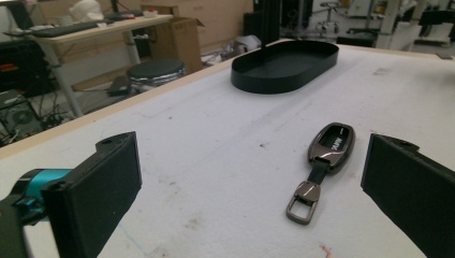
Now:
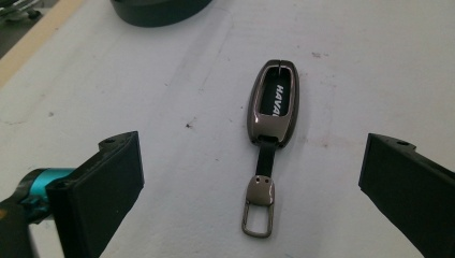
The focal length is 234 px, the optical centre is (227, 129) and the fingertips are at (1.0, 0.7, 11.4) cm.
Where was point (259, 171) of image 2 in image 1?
[310, 178]
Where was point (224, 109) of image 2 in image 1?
[291, 143]
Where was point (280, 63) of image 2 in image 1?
[342, 125]
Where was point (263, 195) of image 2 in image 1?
[310, 193]
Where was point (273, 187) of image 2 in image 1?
[319, 190]
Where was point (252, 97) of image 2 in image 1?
[316, 136]
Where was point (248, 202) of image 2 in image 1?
[295, 196]
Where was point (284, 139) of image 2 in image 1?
[335, 164]
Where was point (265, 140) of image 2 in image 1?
[320, 160]
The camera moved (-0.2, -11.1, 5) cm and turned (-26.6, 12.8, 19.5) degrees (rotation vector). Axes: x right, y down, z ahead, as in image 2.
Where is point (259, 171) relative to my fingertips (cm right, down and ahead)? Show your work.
Same point in image 1: (310, 178)
Lens distortion: small
Corrected for the turn = (310, 178) rotated by (26.6, -12.8, -19.5) degrees = (249, 48)
Shift in y = 48 − 171 = -123 px
Pixels from centre = 48 − 129 = -81 px
Depth = (focal length × move down − pixels from centre × move ahead) / shift = (234 × (-11.1) − (-81) × 5) / (-123) = (-2597.4 − (-405)) / (-123) = -2192.4 / (-123) = 17.8 cm
Right of the camera = (x − centre x) × depth / focal length = (259 − 227) × 17.8 / 234 = 2.4 cm
Down from the camera = (y − centre y) × depth / focal length = (171 − 129) × 17.8 / 234 = 3.2 cm
From the fingertips = (right, down, depth) − fingertips = (2.4, 3.2, 17.8) − (1.0, 0.7, 11.4) = (1.4, 2.5, 6.4) cm
Would the fingertips close on that exact spot? no
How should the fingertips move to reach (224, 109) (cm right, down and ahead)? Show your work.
Same point in image 1: (291, 143)
Lens distortion: small
Corrected for the turn = (291, 143) rotated by (26.6, -12.8, -19.5) degrees = (222, 17)
Shift in y = 17 − 109 = -92 px
Pixels from centre = 17 − 129 = -112 px
Depth = (focal length × move down − pixels from centre × move ahead) / shift = (234 × (-11.1) − (-112) × 5) / (-92) = (-2597.4 − (-560)) / (-92) = -2037.4 / (-92) = 22.1 cm
Right of the camera = (x − centre x) × depth / focal length = (224 − 227) × 22.1 / 234 = -0.3 cm
Down from the camera = (y − centre y) × depth / focal length = (109 − 129) × 22.1 / 234 = -1.9 cm
From the fingertips = (right, down, depth) − fingertips = (-0.3, -1.9, 22.1) − (1.0, 0.7, 11.4) = (-1.3, -2.6, 10.7) cm
Would the fingertips close on that exact spot? no
